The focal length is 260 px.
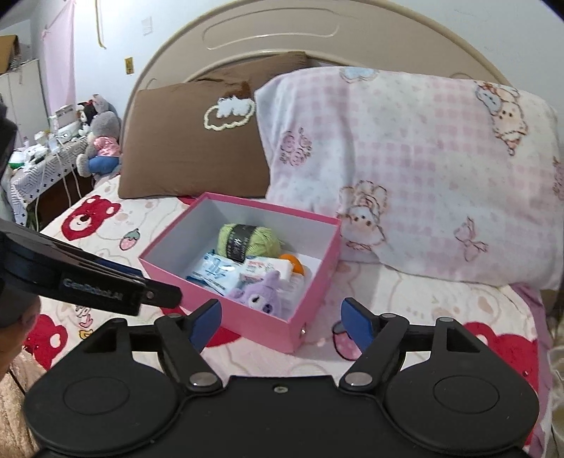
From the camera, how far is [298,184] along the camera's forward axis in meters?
0.495

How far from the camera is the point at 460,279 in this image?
1.324ft

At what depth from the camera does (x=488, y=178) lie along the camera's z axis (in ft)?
1.108

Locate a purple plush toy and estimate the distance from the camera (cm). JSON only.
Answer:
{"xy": [261, 294], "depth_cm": 38.7}

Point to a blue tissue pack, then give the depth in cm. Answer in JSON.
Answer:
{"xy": [212, 268], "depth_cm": 47.6}

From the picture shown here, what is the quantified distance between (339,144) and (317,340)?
33.6cm

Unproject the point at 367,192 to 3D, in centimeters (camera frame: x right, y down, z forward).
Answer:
(15.6, -9.3, 44.5)

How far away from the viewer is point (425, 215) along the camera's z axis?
1.329 feet

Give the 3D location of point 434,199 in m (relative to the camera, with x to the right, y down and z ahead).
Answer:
(0.267, -0.078, 0.394)

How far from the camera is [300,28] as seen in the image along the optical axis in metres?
0.460

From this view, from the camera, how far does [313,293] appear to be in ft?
1.176

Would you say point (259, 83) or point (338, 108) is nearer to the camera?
point (338, 108)

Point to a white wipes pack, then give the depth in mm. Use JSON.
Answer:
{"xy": [271, 268], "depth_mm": 429}

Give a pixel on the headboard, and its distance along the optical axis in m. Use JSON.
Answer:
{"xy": [282, 39], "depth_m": 0.492}

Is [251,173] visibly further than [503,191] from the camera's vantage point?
Yes

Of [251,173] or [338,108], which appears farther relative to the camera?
[251,173]

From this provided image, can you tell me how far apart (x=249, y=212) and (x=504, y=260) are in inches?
19.53

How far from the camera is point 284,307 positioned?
41.5 centimetres

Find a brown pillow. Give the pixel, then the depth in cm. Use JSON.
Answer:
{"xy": [197, 141], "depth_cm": 61.9}

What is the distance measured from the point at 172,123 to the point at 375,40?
1.866ft

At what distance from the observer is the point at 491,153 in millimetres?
324

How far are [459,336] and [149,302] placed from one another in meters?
0.172

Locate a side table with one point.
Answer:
(51,169)
